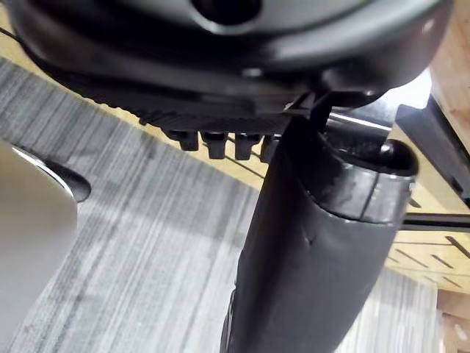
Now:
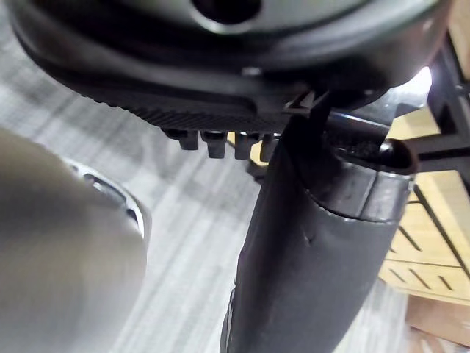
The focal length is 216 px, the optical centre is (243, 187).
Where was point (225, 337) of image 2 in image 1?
on the gripper
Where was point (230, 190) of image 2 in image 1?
hidden
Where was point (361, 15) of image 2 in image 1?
on the gripper
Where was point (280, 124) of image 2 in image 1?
on the gripper
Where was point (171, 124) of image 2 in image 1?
on the gripper
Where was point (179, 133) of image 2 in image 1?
on the gripper
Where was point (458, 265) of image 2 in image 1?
out of view
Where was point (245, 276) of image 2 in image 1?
on the gripper
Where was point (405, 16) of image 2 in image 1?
on the gripper
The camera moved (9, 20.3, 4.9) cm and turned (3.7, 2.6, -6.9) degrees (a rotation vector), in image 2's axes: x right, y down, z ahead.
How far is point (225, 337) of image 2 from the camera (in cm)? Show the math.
Match in image 1: it moves with the camera, so can't triangulate
Depth ≈ 9.7 cm
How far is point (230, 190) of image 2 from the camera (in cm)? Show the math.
Match in image 1: hidden, so can't triangulate
Depth ≈ 78.8 cm
